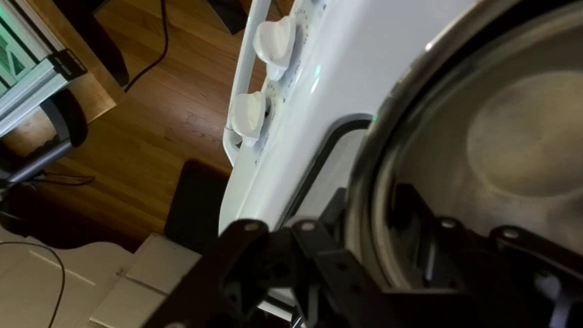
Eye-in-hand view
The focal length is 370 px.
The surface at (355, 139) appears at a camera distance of 0.26 meters.
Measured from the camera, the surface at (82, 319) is 1.42 meters away.
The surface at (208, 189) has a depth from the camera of 1.60 meters.
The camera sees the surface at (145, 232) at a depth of 1.87 meters.
